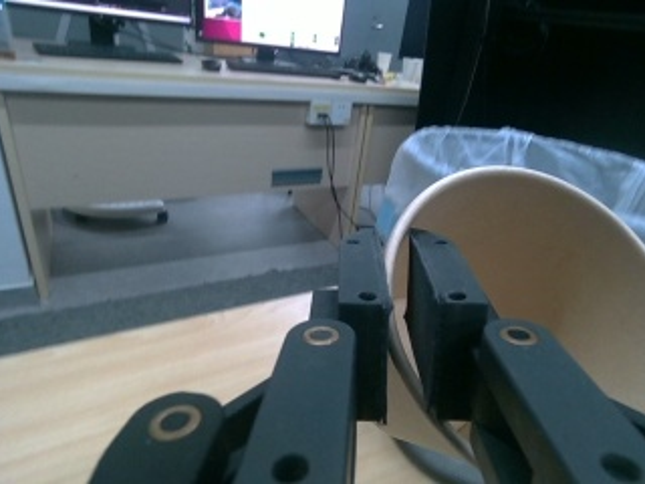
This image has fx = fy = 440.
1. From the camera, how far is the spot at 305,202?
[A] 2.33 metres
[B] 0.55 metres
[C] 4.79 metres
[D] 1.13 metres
A
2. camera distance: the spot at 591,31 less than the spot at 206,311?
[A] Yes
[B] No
A
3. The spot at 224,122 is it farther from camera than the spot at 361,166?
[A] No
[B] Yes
A
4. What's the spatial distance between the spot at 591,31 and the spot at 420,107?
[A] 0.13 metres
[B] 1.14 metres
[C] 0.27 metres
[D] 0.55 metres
D
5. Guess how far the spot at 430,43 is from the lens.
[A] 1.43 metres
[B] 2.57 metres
A
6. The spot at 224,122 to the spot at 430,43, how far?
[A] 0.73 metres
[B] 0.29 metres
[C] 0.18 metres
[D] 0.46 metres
A
